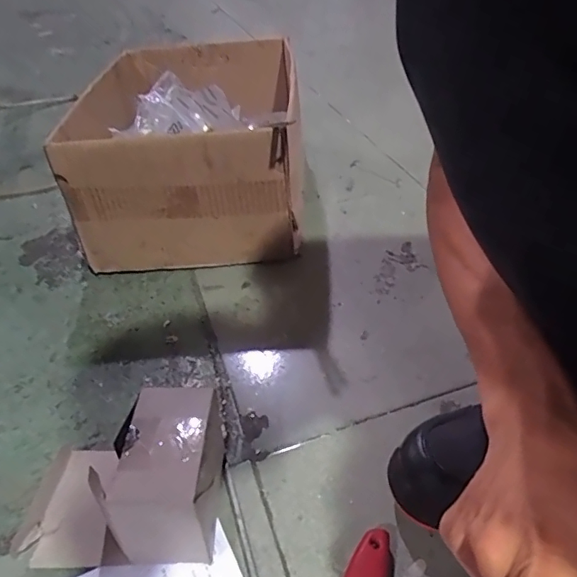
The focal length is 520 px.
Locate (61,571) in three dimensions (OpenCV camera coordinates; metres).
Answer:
(-0.181, 0.226, 0.413)

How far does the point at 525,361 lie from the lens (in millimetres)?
284

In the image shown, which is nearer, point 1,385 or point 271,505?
point 271,505

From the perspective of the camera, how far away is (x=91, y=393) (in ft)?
1.843

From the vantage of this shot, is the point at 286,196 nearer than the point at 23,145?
Yes

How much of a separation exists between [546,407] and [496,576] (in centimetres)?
8.8

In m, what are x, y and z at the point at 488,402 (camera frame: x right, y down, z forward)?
(0.112, 0.064, 0.291)

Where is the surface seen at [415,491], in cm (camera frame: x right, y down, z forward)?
(10.0, 16.0, 40.9)

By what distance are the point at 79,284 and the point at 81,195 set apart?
137mm

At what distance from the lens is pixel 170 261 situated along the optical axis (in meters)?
0.714

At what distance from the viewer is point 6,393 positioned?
1.850 ft

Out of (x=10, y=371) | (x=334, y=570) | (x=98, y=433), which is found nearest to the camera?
(x=334, y=570)

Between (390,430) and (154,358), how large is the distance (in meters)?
0.278

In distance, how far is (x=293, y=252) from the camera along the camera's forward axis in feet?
2.361

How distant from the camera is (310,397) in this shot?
546 millimetres

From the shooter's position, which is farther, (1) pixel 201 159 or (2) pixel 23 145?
(2) pixel 23 145

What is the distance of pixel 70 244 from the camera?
78.2 centimetres

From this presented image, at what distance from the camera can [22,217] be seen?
2.780ft

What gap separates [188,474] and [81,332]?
0.324 metres

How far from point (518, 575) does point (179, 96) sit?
784 mm

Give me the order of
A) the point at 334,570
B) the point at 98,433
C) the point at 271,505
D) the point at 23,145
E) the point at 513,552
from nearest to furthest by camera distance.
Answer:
the point at 513,552 → the point at 334,570 → the point at 271,505 → the point at 98,433 → the point at 23,145

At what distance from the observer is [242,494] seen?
46.2 centimetres

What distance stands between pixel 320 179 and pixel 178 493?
61.1cm
